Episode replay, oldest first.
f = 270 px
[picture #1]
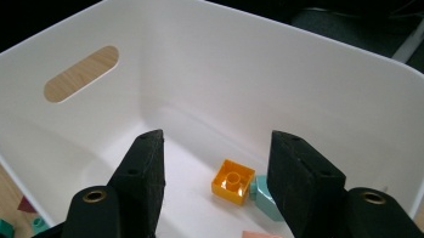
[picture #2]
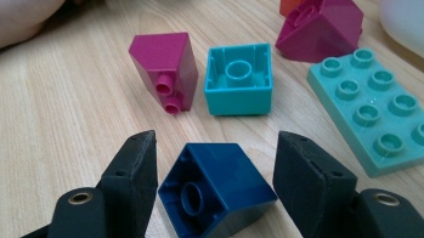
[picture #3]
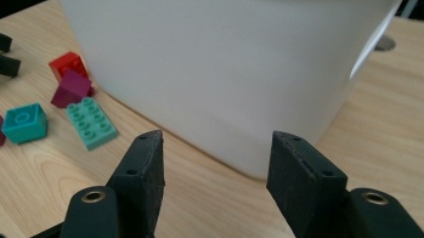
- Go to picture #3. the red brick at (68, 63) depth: 0.301 m
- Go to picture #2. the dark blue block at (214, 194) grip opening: 0.041 m
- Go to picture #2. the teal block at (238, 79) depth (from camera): 0.128 m
